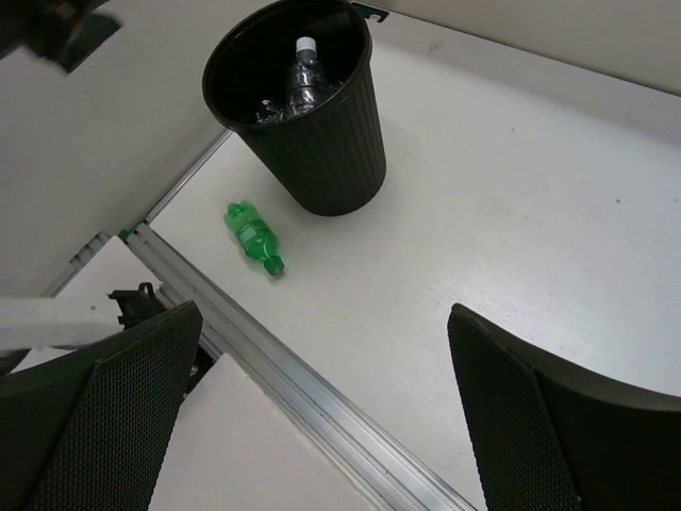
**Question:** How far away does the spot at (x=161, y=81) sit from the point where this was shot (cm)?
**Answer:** 79.4 centimeters

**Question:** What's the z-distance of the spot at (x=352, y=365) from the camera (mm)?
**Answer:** 634 millimeters

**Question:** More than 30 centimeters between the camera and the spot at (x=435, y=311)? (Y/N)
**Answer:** Y

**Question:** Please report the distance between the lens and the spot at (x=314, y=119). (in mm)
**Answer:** 503 millimeters

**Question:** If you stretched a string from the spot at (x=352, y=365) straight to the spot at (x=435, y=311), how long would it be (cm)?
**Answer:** 15.0 centimeters

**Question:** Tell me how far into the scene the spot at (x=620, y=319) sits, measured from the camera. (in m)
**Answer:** 0.556 meters

